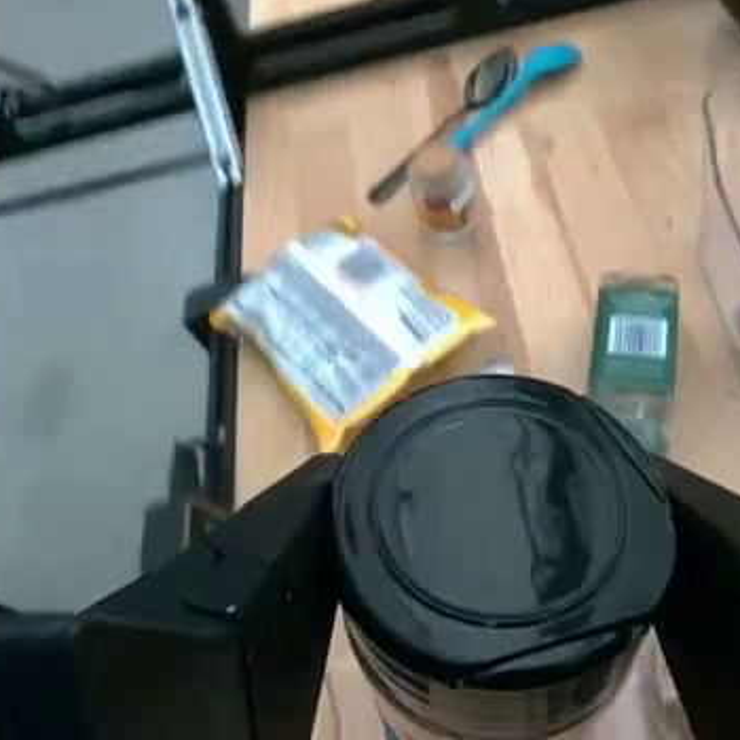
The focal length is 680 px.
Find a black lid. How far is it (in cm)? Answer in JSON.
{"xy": [504, 508], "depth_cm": 8.4}
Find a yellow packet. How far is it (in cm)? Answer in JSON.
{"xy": [349, 326], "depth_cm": 40.0}
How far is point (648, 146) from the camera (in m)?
0.481
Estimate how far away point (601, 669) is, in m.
0.075
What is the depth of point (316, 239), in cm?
43.7
